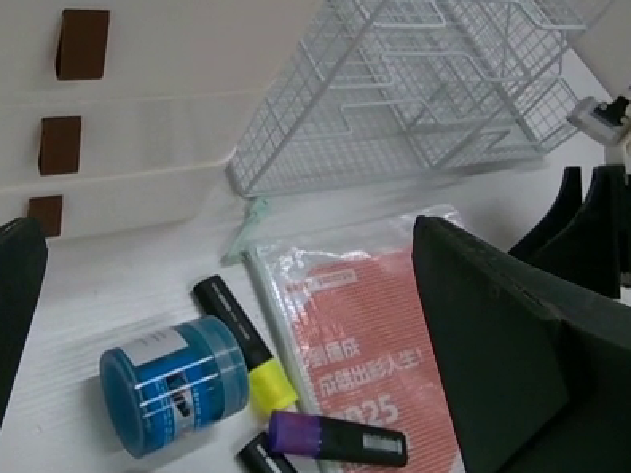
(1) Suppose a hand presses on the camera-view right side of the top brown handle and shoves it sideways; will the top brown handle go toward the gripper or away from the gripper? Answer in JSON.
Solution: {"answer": "away from the gripper"}
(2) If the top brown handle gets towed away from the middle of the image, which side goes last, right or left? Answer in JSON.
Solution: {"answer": "right"}
